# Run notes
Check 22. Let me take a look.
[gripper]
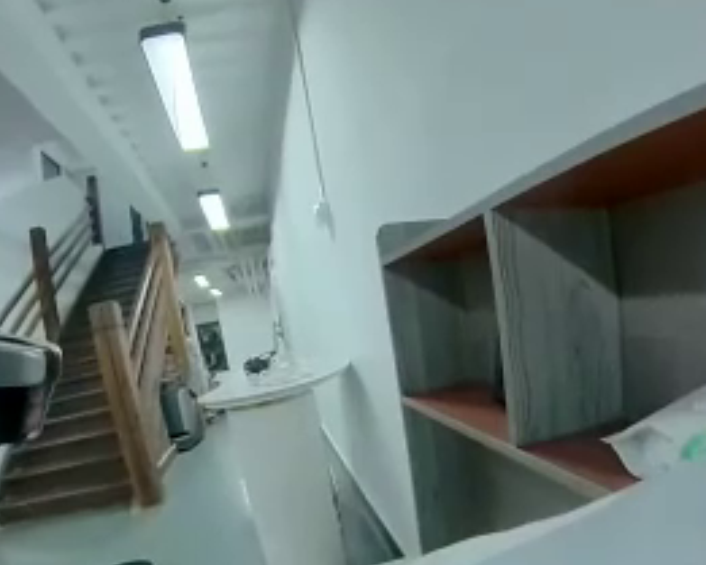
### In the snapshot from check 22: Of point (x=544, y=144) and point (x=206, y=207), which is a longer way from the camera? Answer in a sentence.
Of point (x=544, y=144) and point (x=206, y=207), the one sitting further away is point (x=206, y=207).

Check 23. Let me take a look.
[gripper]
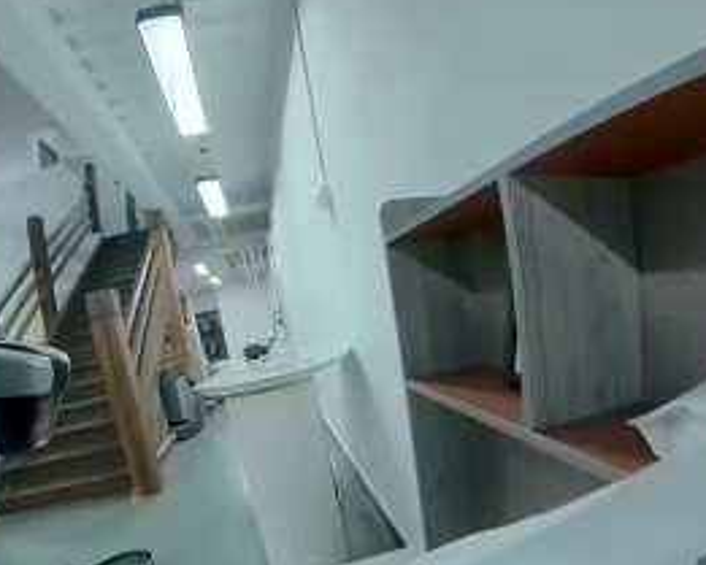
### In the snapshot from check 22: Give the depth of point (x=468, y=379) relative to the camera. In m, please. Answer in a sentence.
Point (x=468, y=379) lies at roughly 0.65 meters from the camera.

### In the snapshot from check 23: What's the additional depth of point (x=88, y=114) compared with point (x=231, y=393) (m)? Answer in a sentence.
Seen from the camera, point (x=88, y=114) lies further off than point (x=231, y=393) by about 1.29 meters.

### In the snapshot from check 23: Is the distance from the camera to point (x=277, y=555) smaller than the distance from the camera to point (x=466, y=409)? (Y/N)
N

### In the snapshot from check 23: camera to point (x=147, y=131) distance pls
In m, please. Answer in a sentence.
The camera's distance to point (x=147, y=131) comes out to 3.12 meters.

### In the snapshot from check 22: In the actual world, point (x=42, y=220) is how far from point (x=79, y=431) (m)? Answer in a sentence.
The estimated distance from point (x=79, y=431) to point (x=42, y=220) is 3.03 meters.

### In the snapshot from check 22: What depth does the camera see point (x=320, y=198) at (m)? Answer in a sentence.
Relative to the camera, point (x=320, y=198) sits at a depth of 1.75 meters.

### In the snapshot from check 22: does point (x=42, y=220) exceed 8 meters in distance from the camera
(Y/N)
N

